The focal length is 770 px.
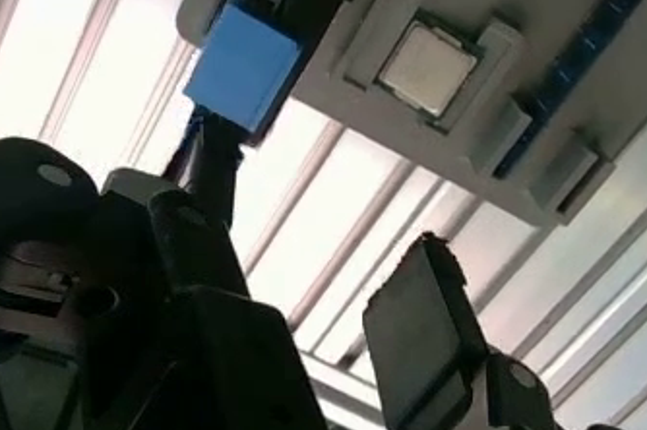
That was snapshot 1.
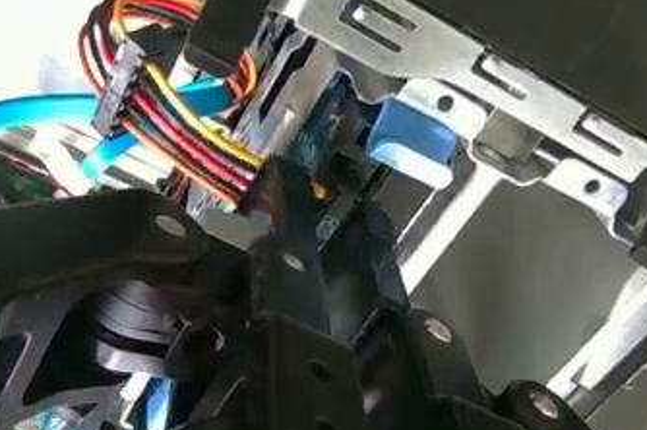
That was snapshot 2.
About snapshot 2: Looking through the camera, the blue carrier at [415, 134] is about 14.4 cm away.
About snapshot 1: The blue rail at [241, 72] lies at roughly 19.3 cm from the camera.
